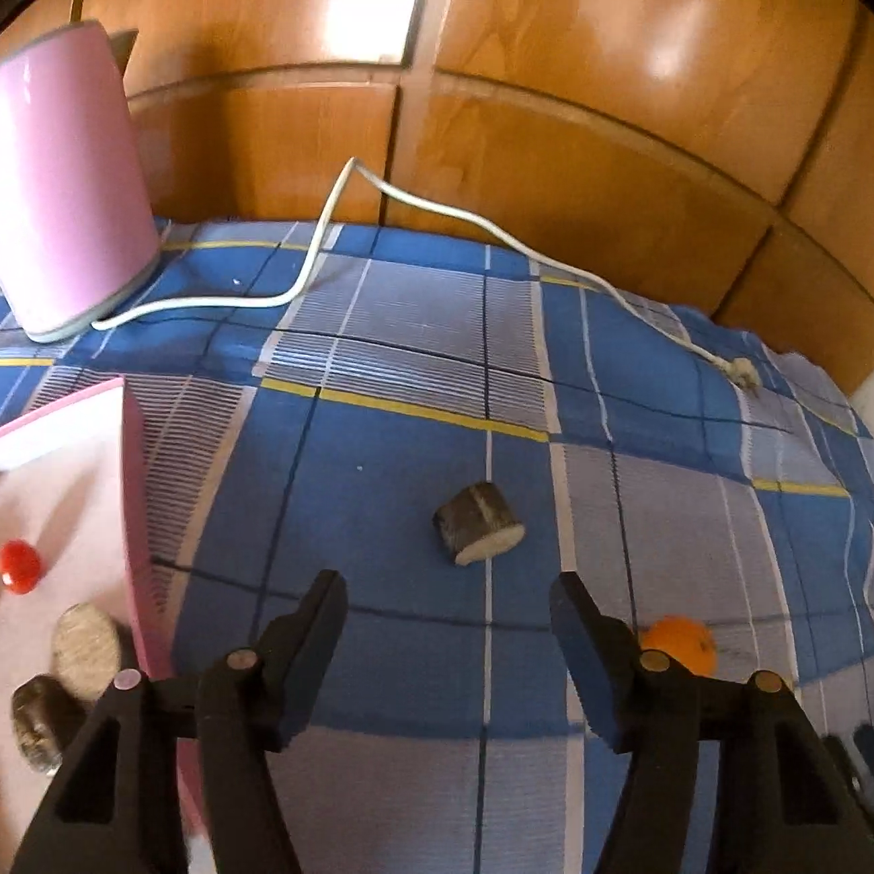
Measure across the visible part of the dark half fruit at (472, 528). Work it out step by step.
Real span ~ 3.2 cm
Endpoints: (443, 548), (509, 504)
Apparent span = sqrt((509 - 443)**2 + (548 - 504)**2) = 79 px
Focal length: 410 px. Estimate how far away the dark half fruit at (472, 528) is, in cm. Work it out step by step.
Depth = focal length * real span / apparent span = 410 * 3.2 / 79 = 16.6 cm
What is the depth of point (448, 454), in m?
0.210
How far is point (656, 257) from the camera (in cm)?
34.5
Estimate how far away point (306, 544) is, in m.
0.168
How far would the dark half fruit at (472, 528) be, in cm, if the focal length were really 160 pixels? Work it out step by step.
Depth = focal length * real span / apparent span = 160 * 3.2 / 79 = 6.5 cm
